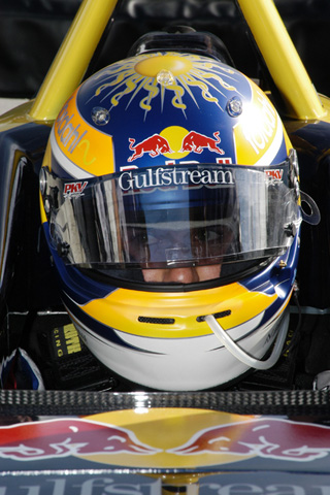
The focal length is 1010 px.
Input: Let me know the depth of the racing helmet. (Unit: mm)
Output: Roughly 907 mm.
Input: Estimate how far from the lens the helmet air vent at (157, 320) is. (Unit: mm)
Output: Roughly 936 mm.
Input: The point at (178, 400) vs the point at (170, 349): is the first one farther from the camera? True or false?
Output: False.
Input: Looking at this photo, what's the depth of the point at (296, 77), in mm?
Output: Roughly 1152 mm.
Input: distance from camera to the helmet visor, in mm?
Output: Roughly 906 mm.
Input: Is the point at (201, 101) less than 2000 mm from the camera? True or false?
Output: True.
Input: Q: distance between the helmet visor at (171, 216) and the helmet air vent at (157, 320), in mm?
Output: Roughly 101 mm.
